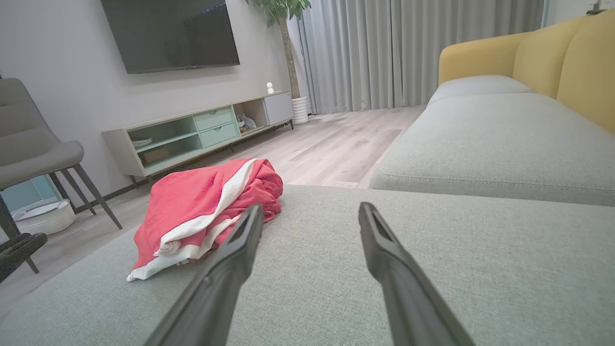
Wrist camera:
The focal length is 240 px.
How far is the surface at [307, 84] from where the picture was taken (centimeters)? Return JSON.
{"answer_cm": 382}
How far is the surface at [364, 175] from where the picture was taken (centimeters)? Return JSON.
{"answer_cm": 138}
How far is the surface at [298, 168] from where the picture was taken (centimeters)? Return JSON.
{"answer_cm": 170}
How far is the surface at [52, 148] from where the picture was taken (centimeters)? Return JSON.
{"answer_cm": 113}
